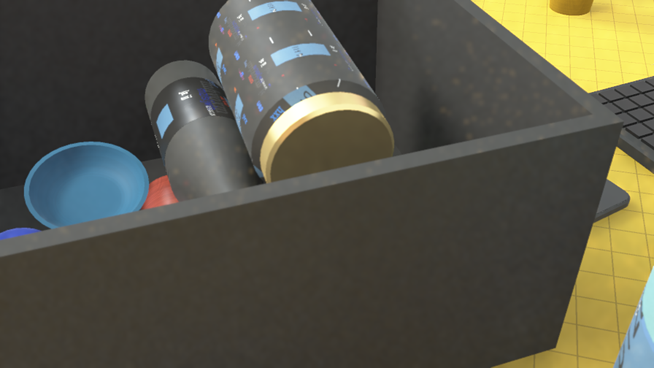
**Question:** How far away from the viewer does the bowl at pixel column 85, row 184 sit? (Unit: inches) Answer in a sentence.
**Answer:** The z-distance from the camera to the bowl at pixel column 85, row 184 is 18.5 inches.

**Question:** How far away from the viewer does the jar at pixel column 295, row 90 sit? (Unit: inches) Answer in a sentence.
**Answer:** The z-distance from the camera to the jar at pixel column 295, row 90 is 13.4 inches.

**Question:** How far away from the viewer does the surface at column 530, row 285 sit? (Unit: inches) Answer in a sentence.
**Answer:** The z-distance from the camera to the surface at column 530, row 285 is 14.7 inches.

